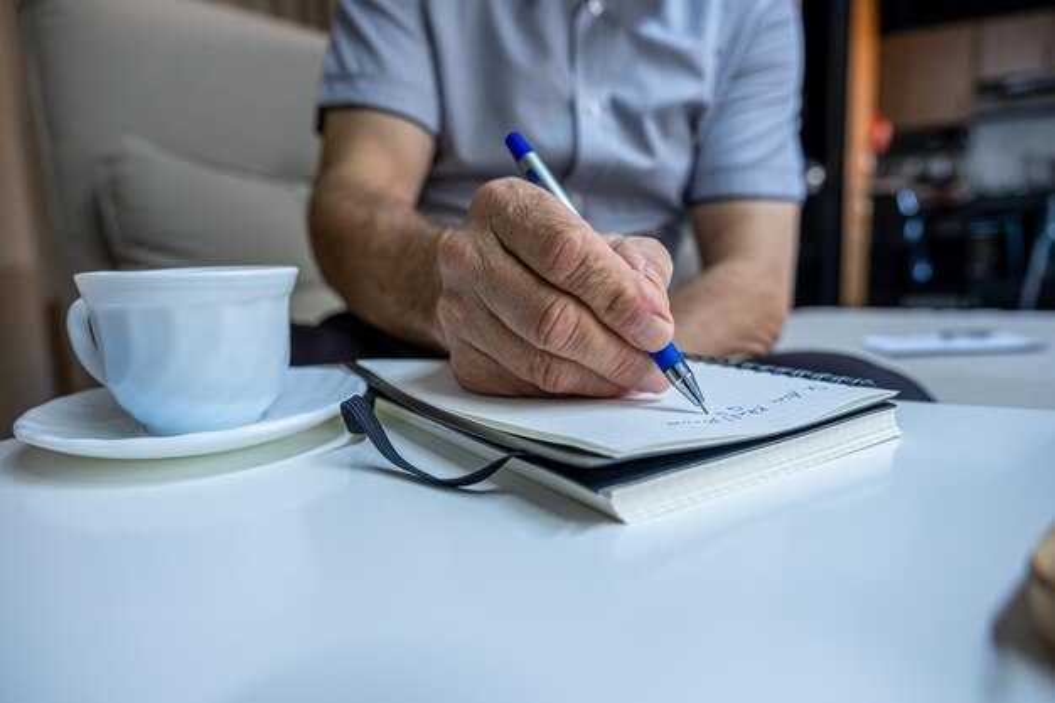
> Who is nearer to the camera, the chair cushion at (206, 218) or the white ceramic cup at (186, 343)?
white ceramic cup
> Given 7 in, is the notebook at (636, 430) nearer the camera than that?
no
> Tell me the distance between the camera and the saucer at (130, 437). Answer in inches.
14.4
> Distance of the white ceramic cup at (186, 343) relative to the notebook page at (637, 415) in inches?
7.0
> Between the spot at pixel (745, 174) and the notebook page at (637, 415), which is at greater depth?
spot at pixel (745, 174)
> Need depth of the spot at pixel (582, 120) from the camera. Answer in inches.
27.7
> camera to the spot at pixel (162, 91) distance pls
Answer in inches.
37.7
